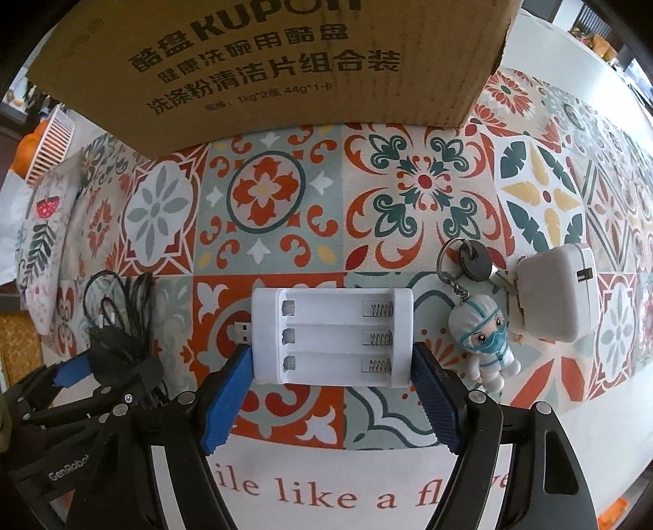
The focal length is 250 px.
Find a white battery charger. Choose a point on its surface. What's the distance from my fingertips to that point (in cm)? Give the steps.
Where the fingertips would meet: pixel (332, 349), depth ≈ 12.9 cm
White battery charger: pixel (331, 336), depth ≈ 11.4 cm
Forward = object depth - fingertip depth = 11.4 - 12.9 = -1.5 cm
Right of the fingertips ≈ -0.1 cm
Down from the fingertips ≈ -1.1 cm
Distance = sqrt(forward^2 + right^2 + down^2) = sqrt((-1.5)^2 + (-0.1)^2 + (-1.1)^2) = 1.9 cm
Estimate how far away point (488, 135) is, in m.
0.121
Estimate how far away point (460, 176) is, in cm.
12.2
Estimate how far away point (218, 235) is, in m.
0.138
